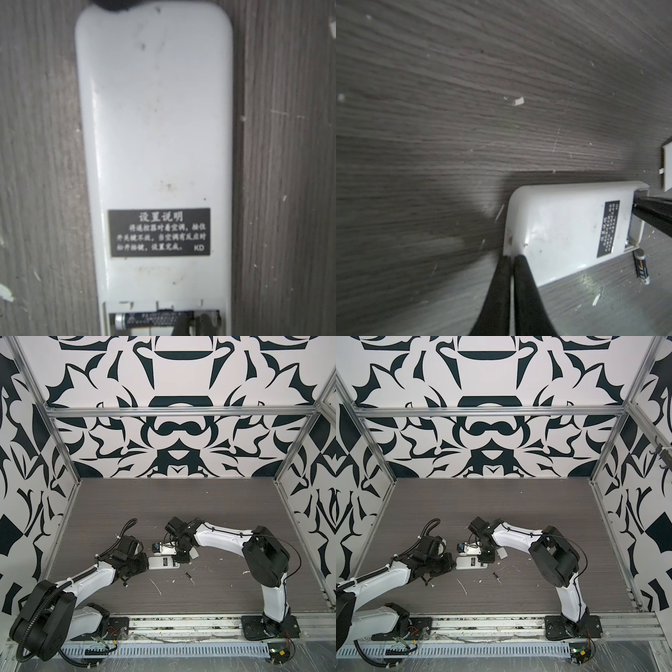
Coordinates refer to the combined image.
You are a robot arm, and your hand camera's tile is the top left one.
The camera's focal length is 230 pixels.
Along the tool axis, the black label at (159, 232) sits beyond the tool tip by 0.3 inches.
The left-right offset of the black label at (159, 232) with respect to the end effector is 0.5 inches to the left.
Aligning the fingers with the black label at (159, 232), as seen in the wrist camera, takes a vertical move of 1.5 inches up.
